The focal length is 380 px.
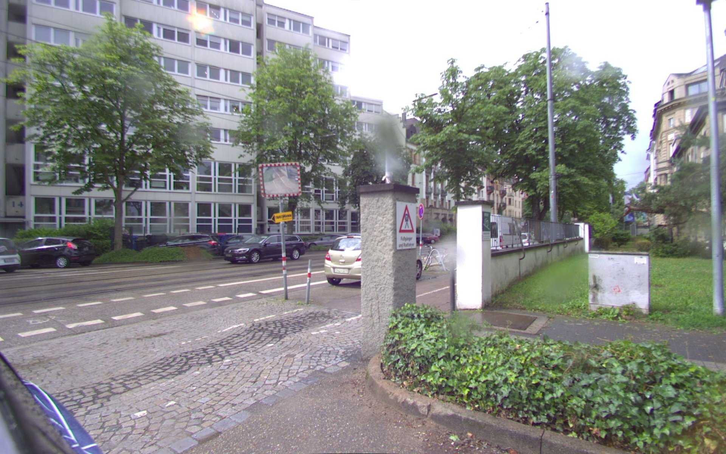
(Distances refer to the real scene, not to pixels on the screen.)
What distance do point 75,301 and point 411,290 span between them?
26.6 ft

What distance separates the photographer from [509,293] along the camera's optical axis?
7.87 meters

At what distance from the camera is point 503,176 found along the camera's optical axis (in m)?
37.4

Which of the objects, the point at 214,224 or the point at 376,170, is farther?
the point at 376,170

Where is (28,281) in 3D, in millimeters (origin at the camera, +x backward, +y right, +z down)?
(-12693, -11053, 1830)

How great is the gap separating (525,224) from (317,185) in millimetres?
8075

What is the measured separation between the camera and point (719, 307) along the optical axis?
5.97m

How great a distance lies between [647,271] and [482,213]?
2.52m

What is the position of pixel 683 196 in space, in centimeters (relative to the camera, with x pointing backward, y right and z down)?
(-1550, 1338, -119)

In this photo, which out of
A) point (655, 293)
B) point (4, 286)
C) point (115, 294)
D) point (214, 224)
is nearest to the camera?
point (655, 293)

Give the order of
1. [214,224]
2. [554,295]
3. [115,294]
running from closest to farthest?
1. [554,295]
2. [115,294]
3. [214,224]

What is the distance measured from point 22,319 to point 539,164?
30.8 meters

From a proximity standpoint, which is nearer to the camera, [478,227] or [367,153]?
[478,227]

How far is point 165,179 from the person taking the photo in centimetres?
3690

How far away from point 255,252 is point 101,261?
8.63 meters

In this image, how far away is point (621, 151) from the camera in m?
29.6

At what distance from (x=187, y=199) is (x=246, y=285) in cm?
2516

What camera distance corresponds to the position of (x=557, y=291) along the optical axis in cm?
788

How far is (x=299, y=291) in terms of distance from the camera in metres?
10.9

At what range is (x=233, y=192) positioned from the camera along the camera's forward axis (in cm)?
3536

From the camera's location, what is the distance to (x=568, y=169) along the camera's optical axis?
2513cm

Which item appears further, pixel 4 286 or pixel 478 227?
pixel 4 286

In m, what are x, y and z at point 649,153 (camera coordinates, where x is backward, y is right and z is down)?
(-71.44, 55.38, -13.26)
